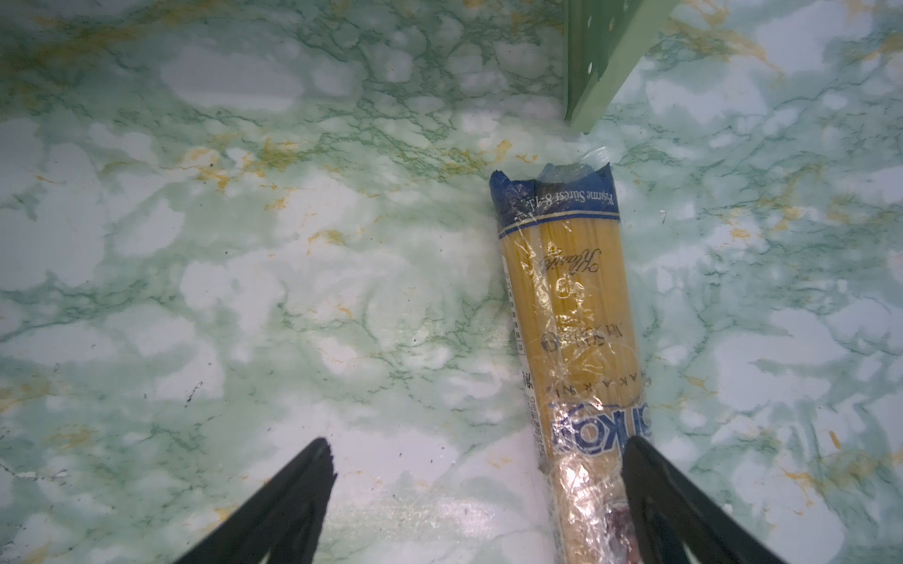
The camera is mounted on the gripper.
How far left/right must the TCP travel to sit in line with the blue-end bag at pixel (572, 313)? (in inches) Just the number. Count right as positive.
+2.0
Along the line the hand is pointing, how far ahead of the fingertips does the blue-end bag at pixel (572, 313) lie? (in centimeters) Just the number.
7.1
